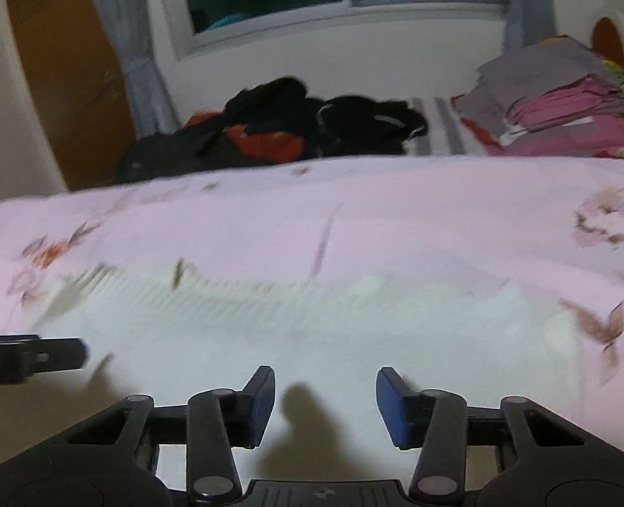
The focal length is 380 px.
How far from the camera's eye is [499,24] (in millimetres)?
1363

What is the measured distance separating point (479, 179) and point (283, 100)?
1146 millimetres

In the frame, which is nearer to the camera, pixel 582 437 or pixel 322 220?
pixel 582 437

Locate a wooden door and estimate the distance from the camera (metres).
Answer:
(66, 58), 1.747 metres

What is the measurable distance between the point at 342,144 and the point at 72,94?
191.1 centimetres

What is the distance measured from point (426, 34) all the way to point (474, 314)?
1.702 meters

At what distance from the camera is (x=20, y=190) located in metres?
2.049

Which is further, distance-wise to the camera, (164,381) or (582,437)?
(164,381)

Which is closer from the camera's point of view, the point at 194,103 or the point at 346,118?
the point at 346,118

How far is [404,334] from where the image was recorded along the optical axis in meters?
0.206

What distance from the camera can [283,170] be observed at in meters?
0.438

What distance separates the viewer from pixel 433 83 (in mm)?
1597

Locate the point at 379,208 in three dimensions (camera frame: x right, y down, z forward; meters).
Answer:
(0.057, -0.039, 0.317)

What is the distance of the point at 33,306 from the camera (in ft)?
0.992

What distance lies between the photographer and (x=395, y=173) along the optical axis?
365mm

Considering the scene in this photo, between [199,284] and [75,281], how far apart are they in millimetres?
148

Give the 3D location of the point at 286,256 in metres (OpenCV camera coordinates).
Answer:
(-0.020, 0.002, 0.289)

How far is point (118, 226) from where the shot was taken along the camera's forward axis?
387 mm
